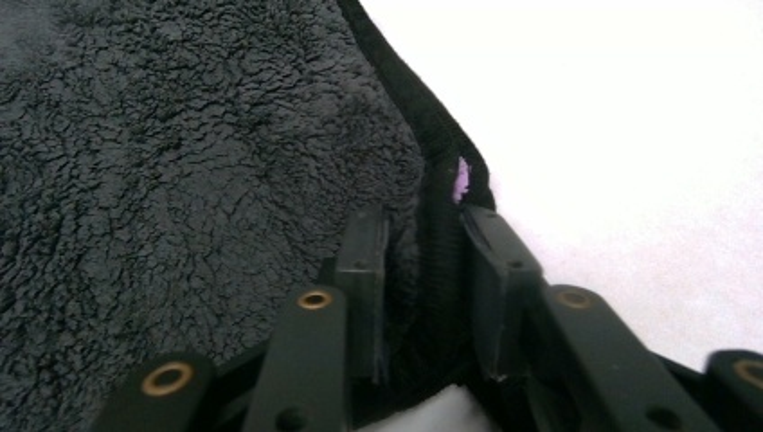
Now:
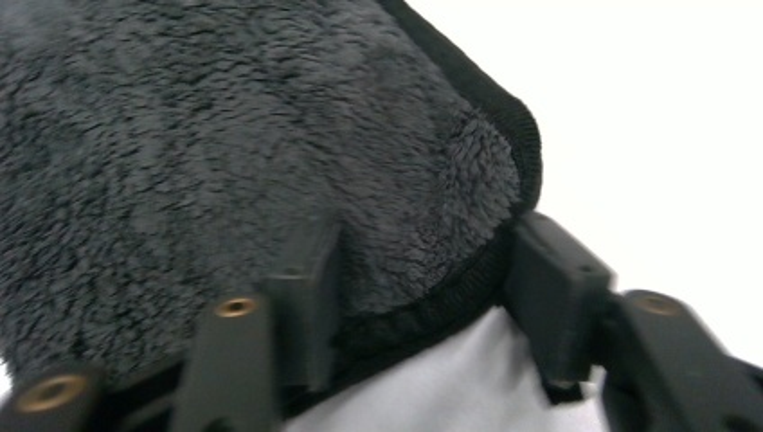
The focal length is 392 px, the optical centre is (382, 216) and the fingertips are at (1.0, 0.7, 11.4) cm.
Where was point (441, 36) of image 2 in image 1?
[421, 94]
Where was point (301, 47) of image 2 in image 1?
[277, 92]
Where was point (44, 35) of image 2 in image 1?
[25, 57]
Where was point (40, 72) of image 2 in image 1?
[14, 96]
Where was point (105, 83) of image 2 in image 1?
[77, 112]
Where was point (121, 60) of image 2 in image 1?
[97, 89]
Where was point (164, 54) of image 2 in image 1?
[141, 87]
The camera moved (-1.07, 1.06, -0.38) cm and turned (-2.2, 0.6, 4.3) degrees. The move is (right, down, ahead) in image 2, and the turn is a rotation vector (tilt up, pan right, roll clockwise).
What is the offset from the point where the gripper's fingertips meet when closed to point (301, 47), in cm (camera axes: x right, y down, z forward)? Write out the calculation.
Same point in image 1: (277, 92)
Lens distortion: small
Without the rotation = (277, 92) rotated by (2.2, -0.6, -4.3) degrees = (262, 83)
Shift in x = 262 - 301 = -39 px
Pixels from centre = 262 - 382 = -120 px
Depth = (focal length × move right - pixels from centre × move ahead) / shift = (392 × (-1.07) - (-120) × (-0.38)) / (-39) = (-419.44 - 45.6) / (-39) = -465.04 / (-39) = 11.9 cm
Right of the camera = (x - centre x) × depth / focal length = (301 - 382) × 11.9 / 392 = -2.5 cm
Down from the camera = (y - centre y) × depth / focal length = (47 - 216) × 11.9 / 392 = -5.1 cm
From the fingertips = (right, down, depth) - fingertips = (-2.5, -5.1, 11.9) - (1.0, 0.7, 11.4) = (-3.5, -5.8, 0.5) cm
If I closed now, would that point be between the fingertips? no
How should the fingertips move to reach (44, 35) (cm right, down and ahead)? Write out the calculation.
Same point in image 1: (25, 57)
Lens distortion: small
Without the rotation = (25, 57) rotated by (2.2, -0.6, -4.3) degrees = (0, 66)
Shift in x = 0 - 44 = -44 px
Pixels from centre = 0 - 382 = -382 px
Depth = (focal length × move right - pixels from centre × move ahead) / shift = (392 × (-1.07) - (-382) × (-0.38)) / (-44) = (-419.44 - 145.16) / (-44) = -564.6 / (-44) = 12.8 cm
Right of the camera = (x - centre x) × depth / focal length = (44 - 382) × 12.8 / 392 = -11.0 cm
Down from the camera = (y - centre y) × depth / focal length = (35 - 216) × 12.8 / 392 = -5.9 cm
From the fingertips = (right, down, depth) - fingertips = (-11.0, -5.9, 12.8) - (1.0, 0.7, 11.4) = (-12.0, -6.6, 1.4) cm
If I closed now, would that point be between the fingertips? no
